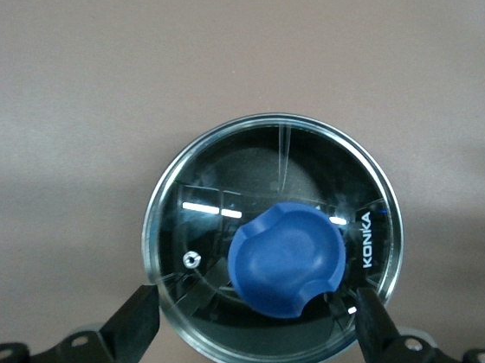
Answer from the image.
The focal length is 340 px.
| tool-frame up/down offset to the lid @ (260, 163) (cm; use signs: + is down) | -7 |
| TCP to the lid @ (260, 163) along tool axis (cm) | 12 |
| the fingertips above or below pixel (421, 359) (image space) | above |
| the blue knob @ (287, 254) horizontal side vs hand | right |
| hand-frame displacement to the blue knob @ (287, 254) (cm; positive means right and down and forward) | 1, -2, 1 |
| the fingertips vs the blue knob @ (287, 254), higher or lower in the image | lower |
